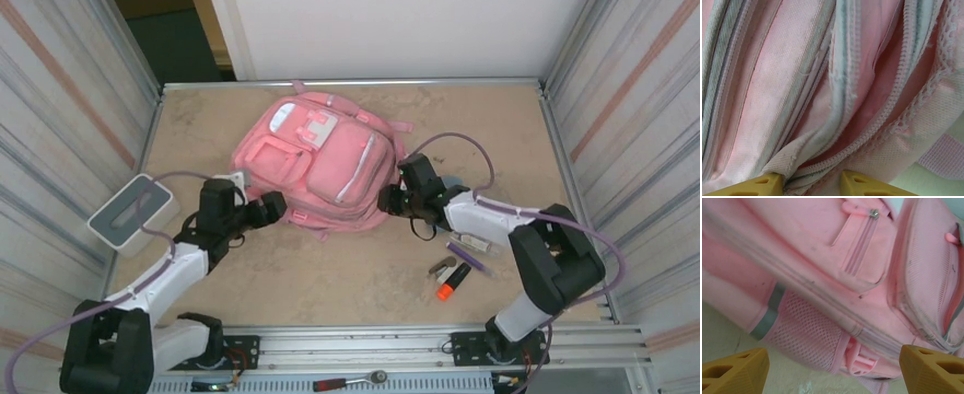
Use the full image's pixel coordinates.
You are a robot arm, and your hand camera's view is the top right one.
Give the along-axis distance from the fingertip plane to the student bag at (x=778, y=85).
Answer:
About 0.7 in along the axis.
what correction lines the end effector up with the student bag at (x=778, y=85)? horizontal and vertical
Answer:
You'd go 0.6 in left and 1.7 in up.
